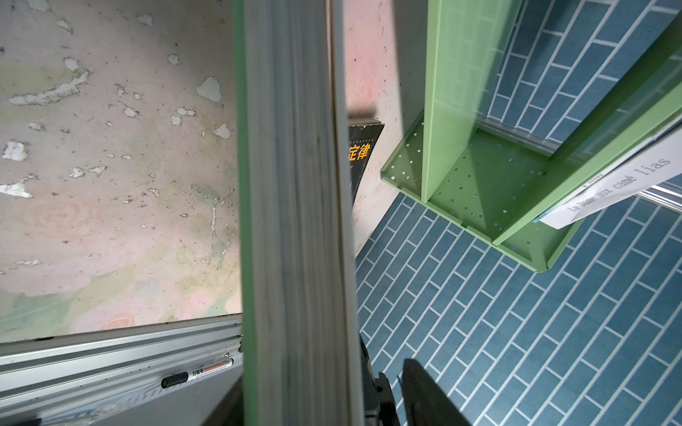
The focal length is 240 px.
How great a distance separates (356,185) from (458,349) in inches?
21.51

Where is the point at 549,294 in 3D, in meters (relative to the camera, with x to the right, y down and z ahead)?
(0.573, 0.148, 0.625)

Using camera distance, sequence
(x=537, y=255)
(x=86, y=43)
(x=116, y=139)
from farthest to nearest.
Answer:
(x=537, y=255) > (x=116, y=139) > (x=86, y=43)

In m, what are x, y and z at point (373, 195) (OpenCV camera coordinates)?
(0.105, -0.091, 0.612)

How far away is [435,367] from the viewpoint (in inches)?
27.23

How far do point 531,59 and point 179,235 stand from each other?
2.419 feet

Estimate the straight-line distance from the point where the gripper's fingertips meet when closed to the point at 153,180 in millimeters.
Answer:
214

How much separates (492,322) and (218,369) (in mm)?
692

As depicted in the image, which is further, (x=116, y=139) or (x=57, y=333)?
(x=57, y=333)

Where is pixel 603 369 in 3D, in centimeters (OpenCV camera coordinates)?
(64.3, 29.8, 56.1)

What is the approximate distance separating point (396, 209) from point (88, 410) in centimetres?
79.3

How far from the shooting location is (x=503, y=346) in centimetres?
64.1

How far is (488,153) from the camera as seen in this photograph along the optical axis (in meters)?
0.484

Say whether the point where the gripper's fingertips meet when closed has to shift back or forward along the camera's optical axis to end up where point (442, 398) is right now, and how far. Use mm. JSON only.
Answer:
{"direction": "back", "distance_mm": 22}

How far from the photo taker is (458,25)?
20.4 centimetres

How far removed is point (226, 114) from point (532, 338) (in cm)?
82.4

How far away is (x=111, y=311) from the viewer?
240 mm

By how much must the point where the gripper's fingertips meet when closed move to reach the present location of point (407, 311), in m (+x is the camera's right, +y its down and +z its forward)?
(0.236, 0.179, 0.655)

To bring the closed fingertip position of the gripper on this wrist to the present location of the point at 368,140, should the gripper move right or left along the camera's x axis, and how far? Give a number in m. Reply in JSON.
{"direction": "right", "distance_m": 0.062}

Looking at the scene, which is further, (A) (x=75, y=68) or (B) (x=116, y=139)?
(B) (x=116, y=139)

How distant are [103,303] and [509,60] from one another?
32.39 inches

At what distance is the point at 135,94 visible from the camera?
0.557ft

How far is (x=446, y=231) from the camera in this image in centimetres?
74.9

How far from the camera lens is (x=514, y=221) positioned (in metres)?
0.354

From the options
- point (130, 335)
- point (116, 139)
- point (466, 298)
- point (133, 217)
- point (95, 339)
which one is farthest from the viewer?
point (466, 298)

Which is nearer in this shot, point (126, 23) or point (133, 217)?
point (126, 23)

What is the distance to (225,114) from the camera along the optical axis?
0.224 m
